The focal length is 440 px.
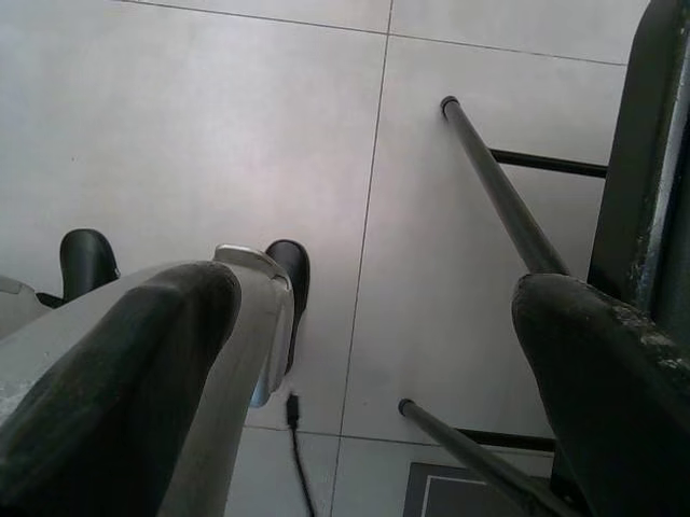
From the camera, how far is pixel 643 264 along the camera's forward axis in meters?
0.20

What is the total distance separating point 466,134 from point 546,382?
0.45m

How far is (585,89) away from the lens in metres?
0.62

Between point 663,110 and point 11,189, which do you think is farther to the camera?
point 11,189

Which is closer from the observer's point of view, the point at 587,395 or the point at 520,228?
the point at 587,395

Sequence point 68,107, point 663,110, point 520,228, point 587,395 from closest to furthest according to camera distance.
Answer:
point 587,395, point 663,110, point 520,228, point 68,107

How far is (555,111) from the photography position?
62.6cm

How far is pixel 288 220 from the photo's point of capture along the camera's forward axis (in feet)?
2.05

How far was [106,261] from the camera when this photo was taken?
60.0 centimetres

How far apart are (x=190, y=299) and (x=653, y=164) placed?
0.716ft

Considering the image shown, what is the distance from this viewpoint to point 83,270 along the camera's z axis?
1.930 feet

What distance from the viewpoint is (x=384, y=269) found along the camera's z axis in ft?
2.08

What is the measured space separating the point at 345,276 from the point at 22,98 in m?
0.51

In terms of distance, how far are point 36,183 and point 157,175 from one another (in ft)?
0.56

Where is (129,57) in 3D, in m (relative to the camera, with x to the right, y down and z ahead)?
(-0.298, -0.271, 0.603)

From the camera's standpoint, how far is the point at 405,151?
2.046ft

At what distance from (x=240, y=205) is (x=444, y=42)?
0.37m

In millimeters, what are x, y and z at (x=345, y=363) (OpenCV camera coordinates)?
(0, 163, 647)

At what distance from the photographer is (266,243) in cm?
62.3

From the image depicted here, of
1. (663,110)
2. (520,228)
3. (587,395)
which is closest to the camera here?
(587,395)

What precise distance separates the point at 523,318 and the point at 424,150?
1.830 ft

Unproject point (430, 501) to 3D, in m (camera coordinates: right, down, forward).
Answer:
(0.130, 0.379, 0.665)

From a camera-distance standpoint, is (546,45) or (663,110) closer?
(663,110)
